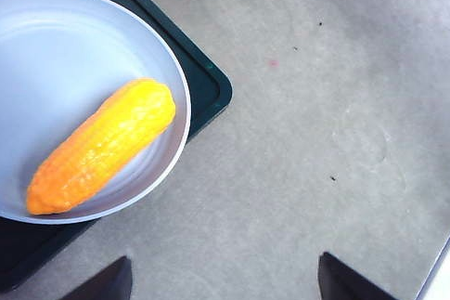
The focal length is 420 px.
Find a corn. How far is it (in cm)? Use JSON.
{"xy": [101, 147], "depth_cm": 29.2}
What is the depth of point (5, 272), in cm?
28.8
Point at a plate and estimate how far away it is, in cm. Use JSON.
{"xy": [7, 63], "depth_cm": 33.4}
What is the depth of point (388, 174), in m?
0.435
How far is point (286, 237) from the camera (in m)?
0.372
